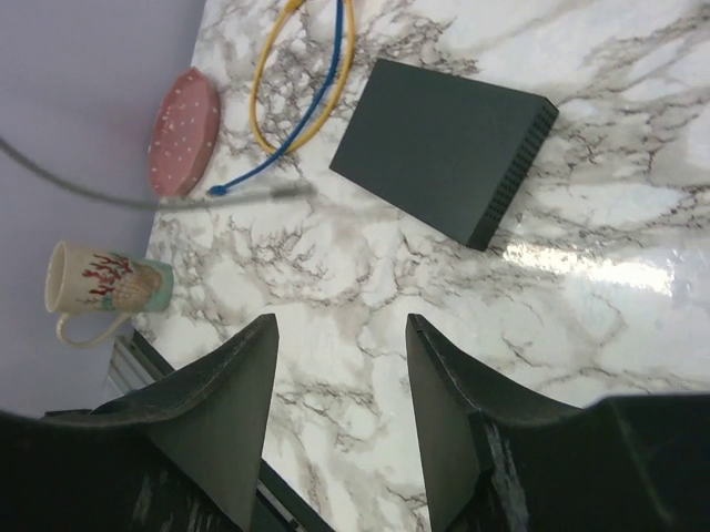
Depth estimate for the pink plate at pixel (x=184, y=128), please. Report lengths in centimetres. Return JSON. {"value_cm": 64.2}
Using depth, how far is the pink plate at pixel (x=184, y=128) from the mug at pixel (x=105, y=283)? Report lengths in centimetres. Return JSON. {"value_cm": 25.3}
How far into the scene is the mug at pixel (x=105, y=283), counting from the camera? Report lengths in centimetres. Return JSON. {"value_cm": 55.4}
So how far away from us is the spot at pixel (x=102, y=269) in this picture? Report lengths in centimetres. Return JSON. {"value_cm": 55.3}
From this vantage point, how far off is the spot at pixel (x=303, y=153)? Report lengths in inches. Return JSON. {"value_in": 17.7}
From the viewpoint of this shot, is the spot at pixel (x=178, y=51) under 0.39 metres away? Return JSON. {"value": false}
